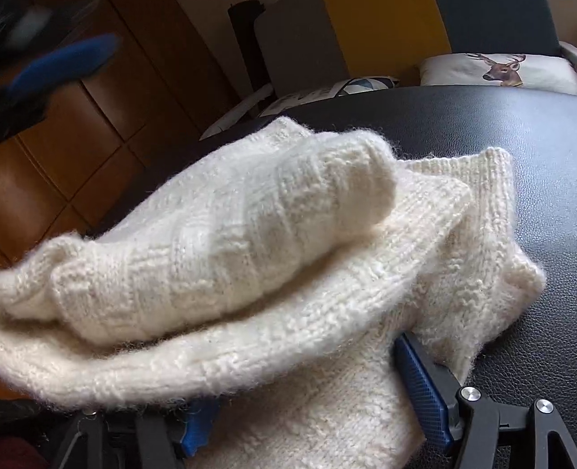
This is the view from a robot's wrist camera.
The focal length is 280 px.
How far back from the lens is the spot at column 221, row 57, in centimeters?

142.5

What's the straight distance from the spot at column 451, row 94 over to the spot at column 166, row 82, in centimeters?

142.5

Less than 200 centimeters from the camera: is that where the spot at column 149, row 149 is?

yep

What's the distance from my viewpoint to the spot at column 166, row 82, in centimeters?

123.3

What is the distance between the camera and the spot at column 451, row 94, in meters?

0.306

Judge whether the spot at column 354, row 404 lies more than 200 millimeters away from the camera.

nope

